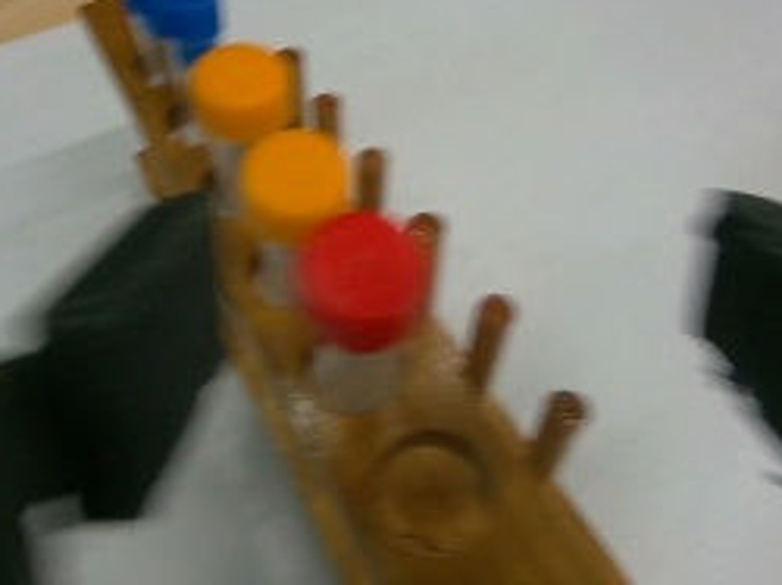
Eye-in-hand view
**Question:** Suppose the red cap seen at 380,311 stays put and the orange cap seen at 242,76 is blown away from it. Would the orange cap seen at 242,76 drift to the right in the photo? Answer in JSON.
**Answer:** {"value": "no"}

**Question:** Along the camera's left-right direction, which way would the orange cap seen at 242,76 have to move to get closer to the red cap seen at 380,311: right or left? Answer in JSON.
**Answer:** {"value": "right"}

**Question:** Pushing a blind up over this picture from the bottom, which disappears first: the red cap seen at 380,311 or the orange cap seen at 242,76? Answer in JSON.
**Answer:** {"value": "the red cap"}

